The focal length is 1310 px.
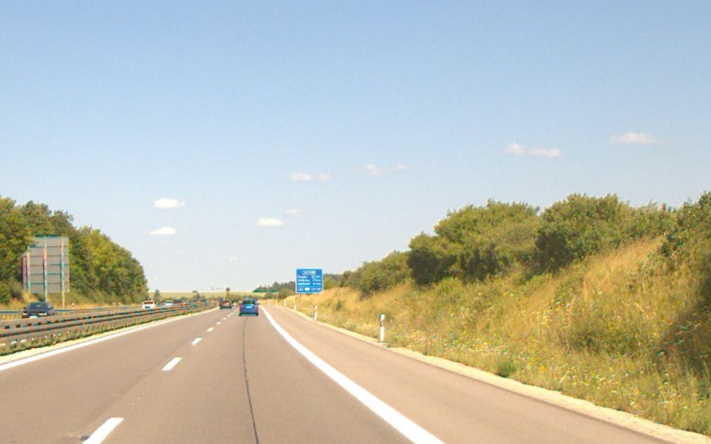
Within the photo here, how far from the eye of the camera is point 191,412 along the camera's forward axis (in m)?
18.0

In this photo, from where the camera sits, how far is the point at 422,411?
18681 mm

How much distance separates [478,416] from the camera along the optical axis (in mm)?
17939

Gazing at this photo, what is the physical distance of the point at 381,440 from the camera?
14687mm

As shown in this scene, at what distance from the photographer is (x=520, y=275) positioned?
53151 mm

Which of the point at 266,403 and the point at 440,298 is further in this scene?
the point at 440,298

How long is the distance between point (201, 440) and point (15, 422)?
302cm

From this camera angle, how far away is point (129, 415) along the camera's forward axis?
56.1 ft

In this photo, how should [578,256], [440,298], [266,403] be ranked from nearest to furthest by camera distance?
[266,403] → [578,256] → [440,298]

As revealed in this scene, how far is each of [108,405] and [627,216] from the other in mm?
35974

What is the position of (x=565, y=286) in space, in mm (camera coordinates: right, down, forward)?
(6205, 1846, 39339)

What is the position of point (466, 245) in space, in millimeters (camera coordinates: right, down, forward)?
(5637, 1181, 67801)

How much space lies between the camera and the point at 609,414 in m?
19.1

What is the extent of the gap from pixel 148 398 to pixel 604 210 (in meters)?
29.2

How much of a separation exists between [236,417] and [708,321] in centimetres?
1034

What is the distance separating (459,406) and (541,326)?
17998 millimetres

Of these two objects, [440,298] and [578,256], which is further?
[440,298]

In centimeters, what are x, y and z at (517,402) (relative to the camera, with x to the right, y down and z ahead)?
(252, 269, 2063)

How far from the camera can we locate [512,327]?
4100 cm

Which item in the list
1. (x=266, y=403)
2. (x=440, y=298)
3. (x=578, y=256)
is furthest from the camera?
(x=440, y=298)

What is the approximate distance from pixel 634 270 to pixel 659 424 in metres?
13.8

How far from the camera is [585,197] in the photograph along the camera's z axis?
4781cm
